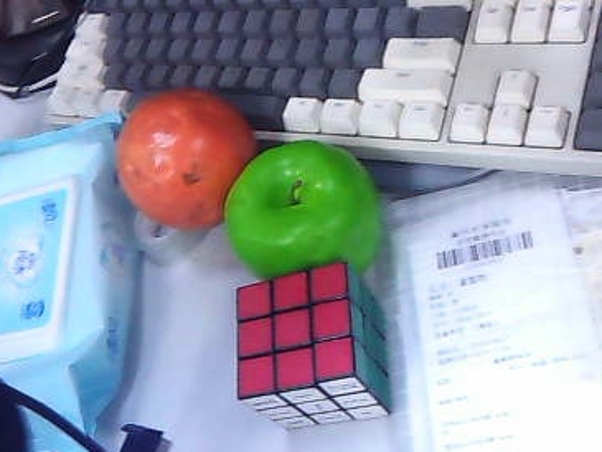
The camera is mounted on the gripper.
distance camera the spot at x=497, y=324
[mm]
355
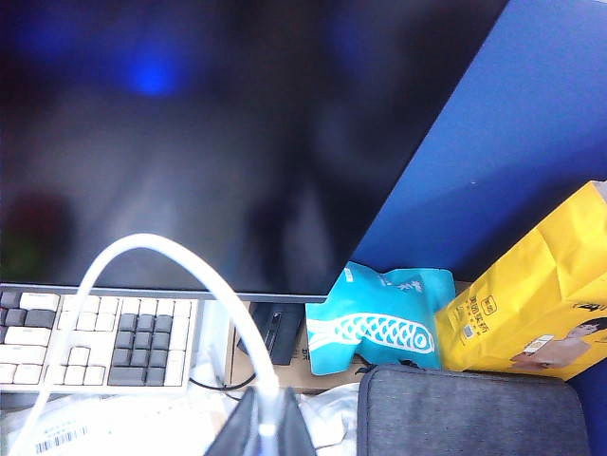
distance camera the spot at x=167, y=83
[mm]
207
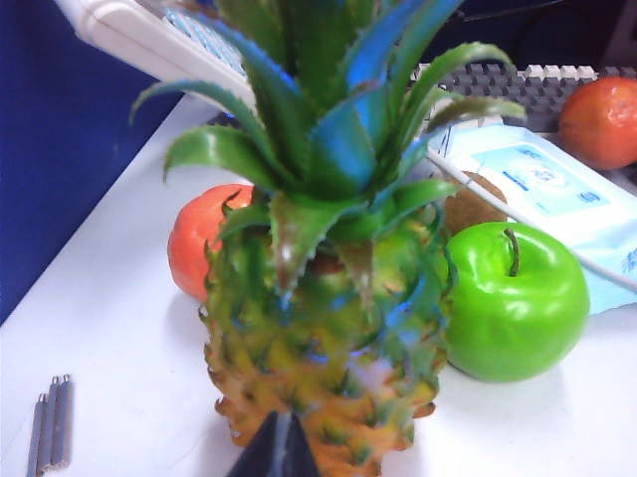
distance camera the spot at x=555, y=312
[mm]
208
